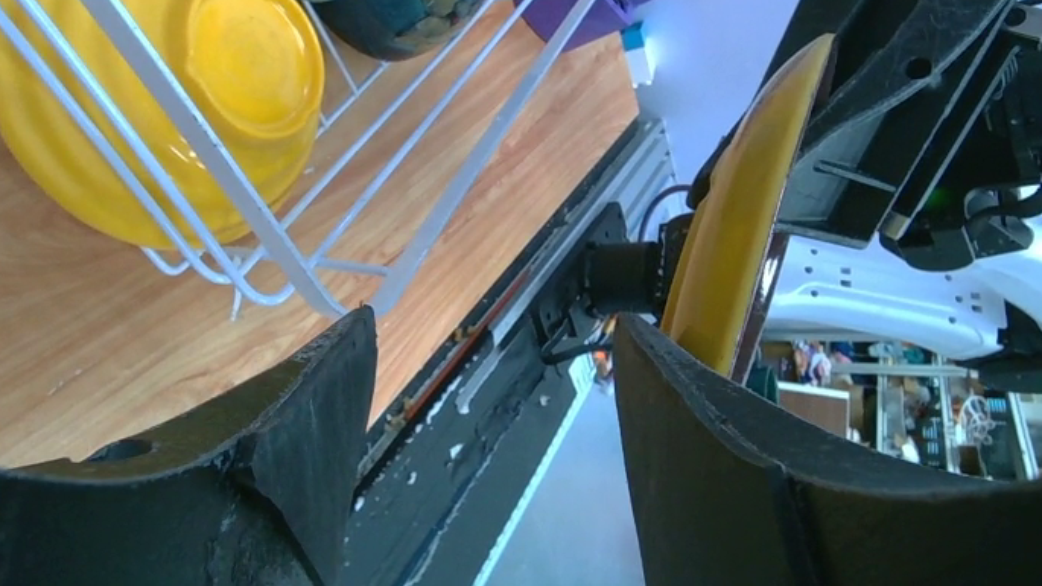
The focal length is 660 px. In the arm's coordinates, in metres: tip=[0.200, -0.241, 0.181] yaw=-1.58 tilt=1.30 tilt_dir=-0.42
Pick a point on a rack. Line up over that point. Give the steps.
Rack: pixel (280, 251)
Where the gripper would land: (110, 333)
Error right in the picture ~ -0.013 m, ignoring height (the point only appears right of the landing spot because of the viewpoint)
Error up in the picture ~ 0.019 m
Picture right, in the arm's axes = (cos(yaw), sin(yaw)) = (cos(-1.58), sin(-1.58)) = (-0.009, -1.000)
Picture up, in the arm's axes = (-sin(yaw), cos(yaw)) = (1.000, -0.009)
Move = error right * picture right + error up * picture up = -0.013 * (-0.009, -1.000) + 0.019 * (1.000, -0.009) = (0.019, 0.013) m
Target = tip + move = (0.200, -0.241) + (0.019, 0.013) = (0.219, -0.228) m
Length of the move = sqrt(0.019**2 + 0.013**2) = 0.023 m
Lined up to begin with (within 0.02 m)? 0.023 >= 0.02, so no
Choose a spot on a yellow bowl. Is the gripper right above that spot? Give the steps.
Yellow bowl: pixel (225, 26)
Where the gripper would land: (110, 333)
Error right in the picture ~ -0.014 m, ignoring height (the point only appears right of the landing spot because of the viewpoint)
Error up in the picture ~ 0.095 m
Picture right, in the arm's axes = (cos(yaw), sin(yaw)) = (cos(-1.58), sin(-1.58)) = (-0.009, -1.000)
Picture up, in the arm's axes = (-sin(yaw), cos(yaw)) = (1.000, -0.009)
Move = error right * picture right + error up * picture up = -0.014 * (-0.009, -1.000) + 0.095 * (1.000, -0.009) = (0.095, 0.013) m
Target = tip + move = (0.200, -0.241) + (0.095, 0.013) = (0.295, -0.228) m
Length of the move = sqrt(0.095**2 + 0.013**2) = 0.096 m
Lined up (within 0.02 m)? 0.096 >= 0.02, so no
